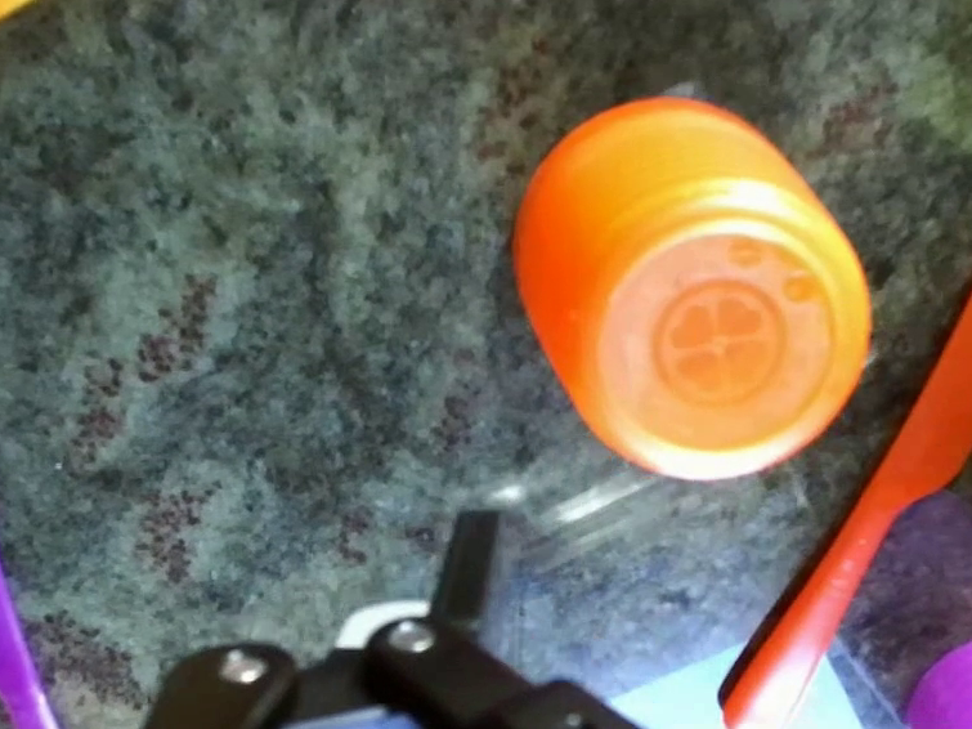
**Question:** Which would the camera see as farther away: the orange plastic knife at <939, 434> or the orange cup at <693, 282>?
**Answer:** orange plastic knife

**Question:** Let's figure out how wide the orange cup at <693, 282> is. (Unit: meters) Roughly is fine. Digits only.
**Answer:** 0.06

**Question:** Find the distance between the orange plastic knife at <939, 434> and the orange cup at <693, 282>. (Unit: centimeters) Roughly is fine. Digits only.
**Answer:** 14

